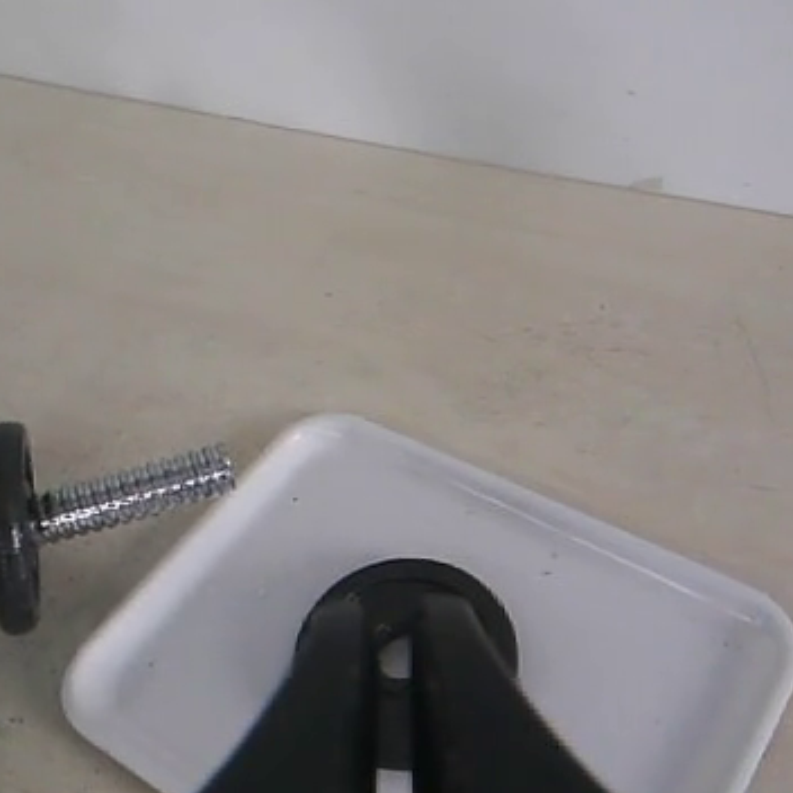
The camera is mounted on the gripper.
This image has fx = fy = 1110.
Operator: With the bar at x=131, y=494 as the reference, is the tray at x=638, y=663 to its left or right in the image?
1: left 2: right
Robot: 2
Operator: To put the plate at x=406, y=575 where the bar at x=131, y=494 is, should it go right or left in the photo?
1: left 2: right
Robot: 1
Operator: To reach the tray at x=638, y=663, which vertical direction in the picture must the bar at x=131, y=494 travel?
1: down 2: up
Robot: 1
Operator: i'm wondering: would 20 centimetres forward leave the fingertips short of the bar at x=131, y=494?
1: Yes 2: No
Robot: 1
